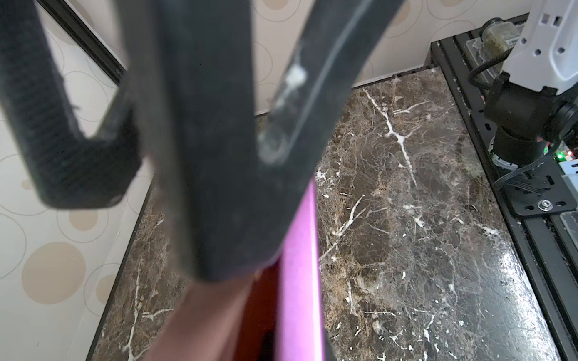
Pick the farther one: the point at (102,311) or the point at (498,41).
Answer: The point at (102,311)
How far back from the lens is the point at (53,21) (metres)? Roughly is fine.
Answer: 0.59 metres
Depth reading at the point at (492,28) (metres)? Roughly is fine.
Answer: 0.51 metres
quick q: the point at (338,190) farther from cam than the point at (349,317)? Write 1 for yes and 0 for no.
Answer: 1
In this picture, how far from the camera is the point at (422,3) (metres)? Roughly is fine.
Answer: 0.56 metres
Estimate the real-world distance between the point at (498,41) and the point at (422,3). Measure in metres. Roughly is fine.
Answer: 0.16 metres
